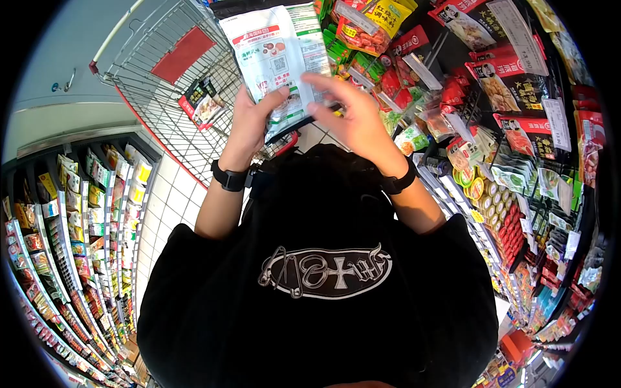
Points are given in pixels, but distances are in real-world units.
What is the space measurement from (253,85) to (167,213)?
5.724 ft

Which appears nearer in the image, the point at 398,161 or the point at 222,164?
the point at 398,161

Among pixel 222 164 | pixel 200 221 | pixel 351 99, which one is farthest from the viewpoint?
pixel 200 221

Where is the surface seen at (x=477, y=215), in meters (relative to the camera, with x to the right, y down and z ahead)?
(0.818, 0.108, 0.697)

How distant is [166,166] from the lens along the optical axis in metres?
1.343

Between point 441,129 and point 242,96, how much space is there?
0.528 m

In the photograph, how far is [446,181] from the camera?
2.215 ft

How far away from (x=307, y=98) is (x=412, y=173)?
187mm

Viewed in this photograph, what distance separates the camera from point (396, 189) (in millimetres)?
273

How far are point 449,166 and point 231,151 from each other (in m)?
0.778

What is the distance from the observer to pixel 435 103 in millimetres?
452

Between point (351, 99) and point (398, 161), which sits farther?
point (398, 161)

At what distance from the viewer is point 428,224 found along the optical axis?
29.6cm

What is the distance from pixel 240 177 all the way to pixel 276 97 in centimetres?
13.8

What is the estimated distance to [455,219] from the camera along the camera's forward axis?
27.6 cm

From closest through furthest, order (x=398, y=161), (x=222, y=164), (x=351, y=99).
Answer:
(x=351, y=99), (x=398, y=161), (x=222, y=164)

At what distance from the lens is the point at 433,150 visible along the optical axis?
31.94 inches

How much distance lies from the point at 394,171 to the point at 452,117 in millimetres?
278

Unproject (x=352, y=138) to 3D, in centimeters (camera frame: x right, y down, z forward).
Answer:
(5.6, -6.8, 23.5)

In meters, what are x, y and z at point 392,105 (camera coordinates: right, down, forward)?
(0.294, -0.303, 0.594)

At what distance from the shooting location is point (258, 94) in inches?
9.57

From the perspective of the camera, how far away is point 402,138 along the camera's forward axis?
0.919 m
